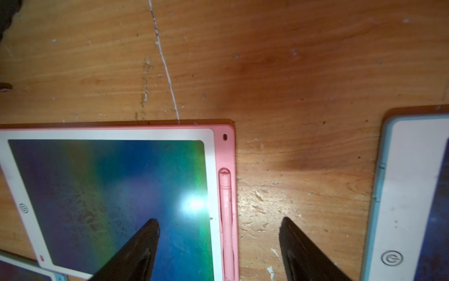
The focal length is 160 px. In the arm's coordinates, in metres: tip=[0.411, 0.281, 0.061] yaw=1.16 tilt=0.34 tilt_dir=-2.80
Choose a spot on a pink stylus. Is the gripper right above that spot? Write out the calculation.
Pink stylus: at (223, 173)
Where the gripper would land: (232, 191)
Gap right in the picture ≈ -0.008 m
Gap up in the picture ≈ 0.015 m
Picture right, in the arm's axes = (cos(yaw), sin(yaw)) = (cos(1.16), sin(1.16)) = (0.399, 0.917)
Picture up, in the arm's axes = (-sin(yaw), cos(yaw)) = (-0.917, 0.399)
Move = gap right · picture right + gap up · picture up = -0.008 · (0.399, 0.917) + 0.015 · (-0.917, 0.399) = (-0.017, -0.001) m
Target = tip + move = (0.411, 0.281) + (-0.017, -0.001) = (0.394, 0.280) m
Length of the move = √((-0.017)² + (-0.001)²) = 0.017 m
Lined up (within 0.02 m)? 0.017 < 0.02, so yes
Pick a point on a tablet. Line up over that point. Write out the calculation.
Tablet: at (92, 180)
Where the gripper would land: (232, 191)
Gap right in the picture ≈ -0.150 m
Gap up in the picture ≈ -0.010 m, ignoring height (the point only appears above the landing spot because of the viewpoint)
Picture right, in the arm's axes = (cos(yaw), sin(yaw)) = (cos(1.16), sin(1.16)) = (0.399, 0.917)
Picture up, in the arm's axes = (-sin(yaw), cos(yaw)) = (-0.917, 0.399)
Move = gap right · picture right + gap up · picture up = -0.150 · (0.399, 0.917) + (-0.010) · (-0.917, 0.399) = (-0.051, -0.142) m
Target = tip + move = (0.411, 0.281) + (-0.051, -0.142) = (0.360, 0.139) m
Length of the move = √((-0.051)² + (-0.142)²) = 0.151 m
Already lined up (within 0.02 m)? 0.151 ≥ 0.02, so no
